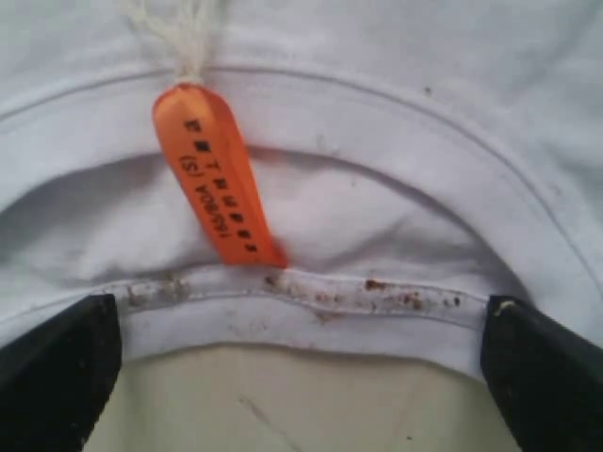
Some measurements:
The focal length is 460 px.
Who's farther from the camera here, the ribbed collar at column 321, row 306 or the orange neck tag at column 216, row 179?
The ribbed collar, I'd say.
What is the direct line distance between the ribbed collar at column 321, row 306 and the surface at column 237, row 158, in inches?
About 1.9 inches apart.
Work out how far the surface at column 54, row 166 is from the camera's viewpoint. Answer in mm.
Maybe 116 millimeters.
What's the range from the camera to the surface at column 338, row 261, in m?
I'd say 0.124 meters.
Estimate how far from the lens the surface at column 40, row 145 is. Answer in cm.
Around 11.7 centimeters.
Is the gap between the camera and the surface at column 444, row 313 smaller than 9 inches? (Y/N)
Y
